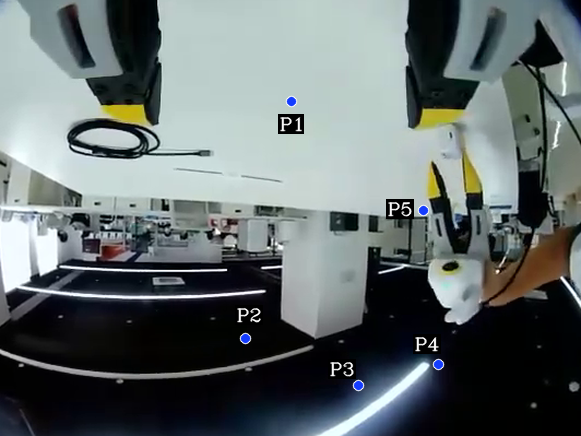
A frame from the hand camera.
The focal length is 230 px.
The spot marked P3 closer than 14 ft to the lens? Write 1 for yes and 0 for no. 1
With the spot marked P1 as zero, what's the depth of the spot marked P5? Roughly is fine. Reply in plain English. Along the optical axis, the spot marked P5 is offset behind the spot marked P1 by 3 ft.
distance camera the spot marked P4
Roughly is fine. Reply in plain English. Measured from the camera, the spot marked P4 is 8 ft away.
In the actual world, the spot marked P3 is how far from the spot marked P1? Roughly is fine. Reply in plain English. Measured in 3D, the distance from the spot marked P3 to the spot marked P1 is 10 ft.
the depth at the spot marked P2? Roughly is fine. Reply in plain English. The scene depth at the spot marked P2 is 11 ft.
